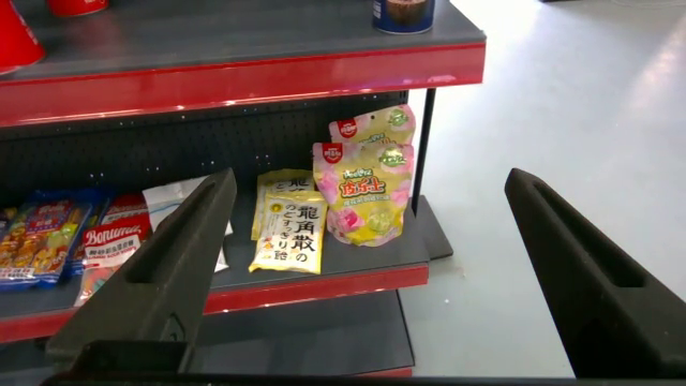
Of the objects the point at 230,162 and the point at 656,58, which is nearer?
the point at 230,162

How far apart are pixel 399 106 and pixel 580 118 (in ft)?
5.370

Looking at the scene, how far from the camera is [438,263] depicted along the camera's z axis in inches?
49.85

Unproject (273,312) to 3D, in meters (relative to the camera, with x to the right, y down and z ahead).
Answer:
(-0.203, 0.346, 1.032)

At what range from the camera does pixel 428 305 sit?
1.157m

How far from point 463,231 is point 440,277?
24.1cm

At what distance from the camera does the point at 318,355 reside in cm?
96.4

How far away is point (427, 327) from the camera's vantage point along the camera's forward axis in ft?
3.622

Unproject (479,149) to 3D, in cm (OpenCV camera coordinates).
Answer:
(65.1, -21.2, 169.6)

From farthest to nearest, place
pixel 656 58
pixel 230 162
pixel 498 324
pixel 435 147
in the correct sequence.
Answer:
pixel 656 58 > pixel 435 147 > pixel 498 324 > pixel 230 162

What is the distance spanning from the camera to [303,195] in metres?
0.759

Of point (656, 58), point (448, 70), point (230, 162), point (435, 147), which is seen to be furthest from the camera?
point (656, 58)

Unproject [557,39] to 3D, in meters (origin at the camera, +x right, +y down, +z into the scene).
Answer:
(1.436, -1.039, 2.371)

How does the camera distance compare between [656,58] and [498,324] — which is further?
[656,58]

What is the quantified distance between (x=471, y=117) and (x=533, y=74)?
0.602m

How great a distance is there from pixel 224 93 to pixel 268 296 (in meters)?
0.428

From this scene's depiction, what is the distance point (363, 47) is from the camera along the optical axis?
1.151ft

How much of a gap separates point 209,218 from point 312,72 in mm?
278

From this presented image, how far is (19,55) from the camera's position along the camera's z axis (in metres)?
0.332

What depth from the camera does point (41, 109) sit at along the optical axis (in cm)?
33.6

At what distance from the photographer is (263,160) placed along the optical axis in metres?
0.832

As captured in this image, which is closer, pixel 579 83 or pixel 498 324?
pixel 498 324

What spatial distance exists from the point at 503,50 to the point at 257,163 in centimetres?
206.4
